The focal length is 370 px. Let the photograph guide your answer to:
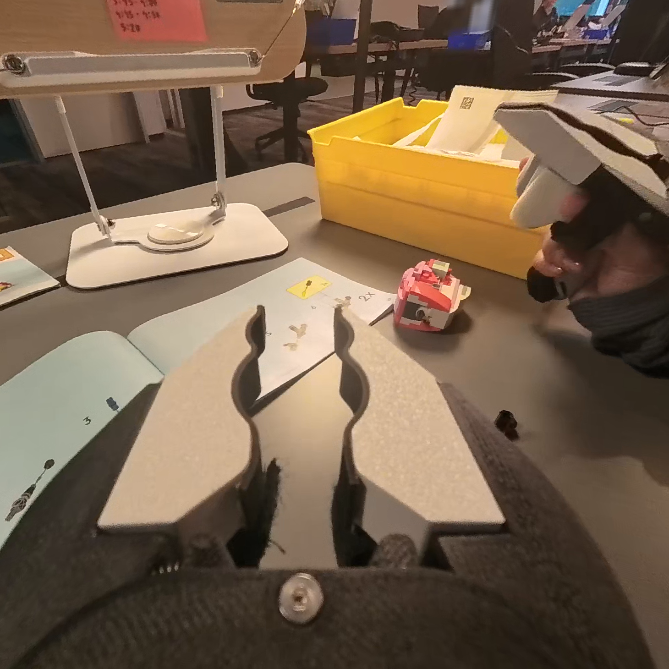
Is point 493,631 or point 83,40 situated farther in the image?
point 83,40

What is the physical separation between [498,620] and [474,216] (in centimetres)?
36.8

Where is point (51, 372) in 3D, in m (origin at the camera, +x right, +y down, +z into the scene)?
(-0.184, 0.025, 0.223)

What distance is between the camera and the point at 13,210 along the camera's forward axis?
2167 mm

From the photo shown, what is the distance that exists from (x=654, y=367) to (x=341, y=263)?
10.40 inches

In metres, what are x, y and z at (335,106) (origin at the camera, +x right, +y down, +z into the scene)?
(-0.021, -2.694, 4.511)

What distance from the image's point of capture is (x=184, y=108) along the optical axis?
8.532ft

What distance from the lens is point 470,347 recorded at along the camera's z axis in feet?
0.970

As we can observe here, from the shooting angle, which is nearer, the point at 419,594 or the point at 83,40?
the point at 419,594

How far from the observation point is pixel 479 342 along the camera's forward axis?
301 mm

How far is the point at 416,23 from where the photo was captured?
503.0cm

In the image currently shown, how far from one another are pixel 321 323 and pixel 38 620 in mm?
267

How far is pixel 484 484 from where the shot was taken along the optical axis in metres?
0.072

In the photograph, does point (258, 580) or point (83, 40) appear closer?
point (258, 580)

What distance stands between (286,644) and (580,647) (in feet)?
0.129

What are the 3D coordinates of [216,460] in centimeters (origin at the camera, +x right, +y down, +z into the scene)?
(-2.4, 2.5, 7.2)

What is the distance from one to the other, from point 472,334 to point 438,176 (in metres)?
0.159

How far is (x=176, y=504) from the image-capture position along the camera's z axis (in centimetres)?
6.3

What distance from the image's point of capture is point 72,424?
19.7 cm

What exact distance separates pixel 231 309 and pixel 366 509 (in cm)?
26.7

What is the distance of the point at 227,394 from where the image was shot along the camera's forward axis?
0.288 ft
